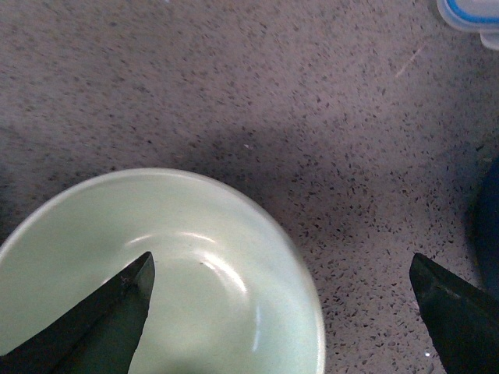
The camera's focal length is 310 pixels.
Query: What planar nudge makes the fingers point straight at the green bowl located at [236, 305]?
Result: left by 1.5 centimetres, down by 6.1 centimetres
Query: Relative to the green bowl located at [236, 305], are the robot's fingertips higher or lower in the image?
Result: higher
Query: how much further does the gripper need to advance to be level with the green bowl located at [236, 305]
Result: 3.3 centimetres
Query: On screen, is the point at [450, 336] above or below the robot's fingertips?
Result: below
